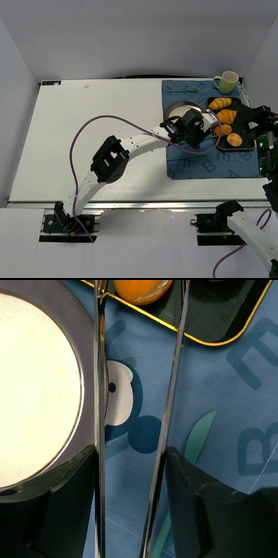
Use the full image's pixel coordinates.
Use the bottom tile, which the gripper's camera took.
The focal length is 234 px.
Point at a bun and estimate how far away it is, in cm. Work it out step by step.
Pixel: (140, 289)
Edges: (117, 292), (164, 292)
Span in the image = 164 - 117 = 47 px
Actual span: about 4.0 cm
Distance = focal length * actual span / span in the image = 234 * 4.0 / 47 = 19.9 cm
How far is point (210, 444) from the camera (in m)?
0.21
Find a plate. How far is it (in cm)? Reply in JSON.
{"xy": [14, 387], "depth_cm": 20.7}
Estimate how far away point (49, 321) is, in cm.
20.1
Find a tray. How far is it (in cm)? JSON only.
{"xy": [215, 315], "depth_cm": 20.4}
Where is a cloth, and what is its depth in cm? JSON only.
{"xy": [238, 399], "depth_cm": 20.8}
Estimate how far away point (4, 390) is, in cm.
20.7
